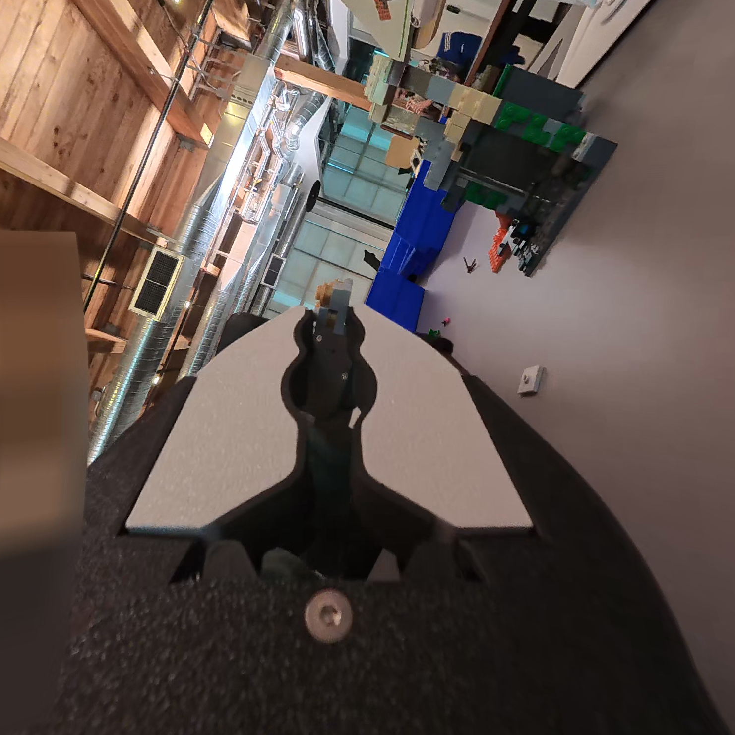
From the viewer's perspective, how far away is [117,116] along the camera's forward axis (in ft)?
10.241

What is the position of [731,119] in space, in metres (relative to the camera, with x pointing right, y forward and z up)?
(0.144, 0.167, 0.101)

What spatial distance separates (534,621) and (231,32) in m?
5.637

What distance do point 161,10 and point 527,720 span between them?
4798 mm

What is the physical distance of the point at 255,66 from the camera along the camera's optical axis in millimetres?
3748

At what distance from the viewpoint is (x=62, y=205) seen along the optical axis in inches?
116.40

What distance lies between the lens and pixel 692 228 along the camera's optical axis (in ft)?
0.544

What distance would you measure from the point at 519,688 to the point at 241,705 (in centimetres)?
3.0

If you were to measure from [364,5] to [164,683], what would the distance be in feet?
2.049

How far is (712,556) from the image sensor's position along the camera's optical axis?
0.117m

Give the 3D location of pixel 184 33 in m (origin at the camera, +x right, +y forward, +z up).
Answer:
(-1.825, 3.486, 3.320)

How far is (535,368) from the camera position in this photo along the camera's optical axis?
237mm

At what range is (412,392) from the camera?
92mm

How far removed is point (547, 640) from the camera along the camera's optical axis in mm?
53

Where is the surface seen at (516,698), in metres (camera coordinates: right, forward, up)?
(0.015, 0.048, -0.035)

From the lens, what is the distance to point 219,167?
12.361ft

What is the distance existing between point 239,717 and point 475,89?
333 mm

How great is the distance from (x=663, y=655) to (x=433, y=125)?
392 millimetres
